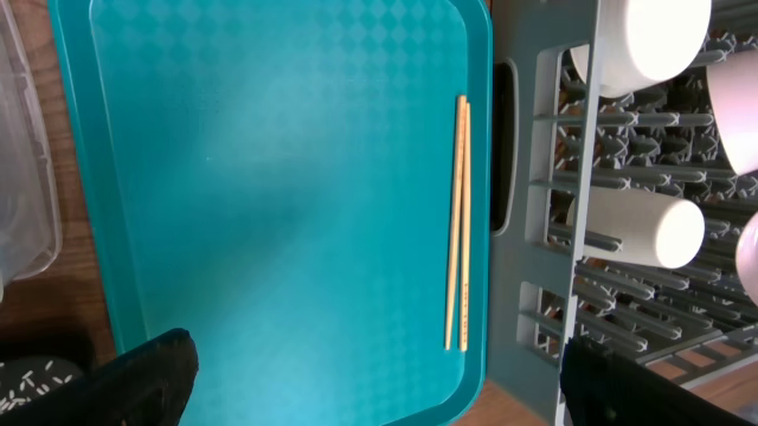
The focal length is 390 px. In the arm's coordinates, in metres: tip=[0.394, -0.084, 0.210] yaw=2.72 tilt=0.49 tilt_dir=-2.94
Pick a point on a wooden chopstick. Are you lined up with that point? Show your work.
Wooden chopstick: at (462, 98)
Where the gripper would land: (265, 212)
Offset right in the picture ≈ 0.169 m
Offset up in the picture ≈ 0.092 m
Picture right, in the arm's axes = (cos(yaw), sin(yaw)) = (cos(2.72), sin(2.72)) = (-0.912, 0.409)
Picture up, in the arm's axes = (-sin(yaw), cos(yaw)) = (-0.409, -0.912)
Move = offset right × picture right + offset up × picture up = 0.169 × (-0.912, 0.409) + 0.092 × (-0.409, -0.912) = (-0.192, -0.015) m
Target = tip + move = (0.394, -0.084) + (-0.192, -0.015) = (0.202, -0.099) m
Length of the move = √((-0.192)² + (-0.015)²) = 0.193 m
Lined up (within 0.02 m)? 0.193 ≥ 0.02, so no
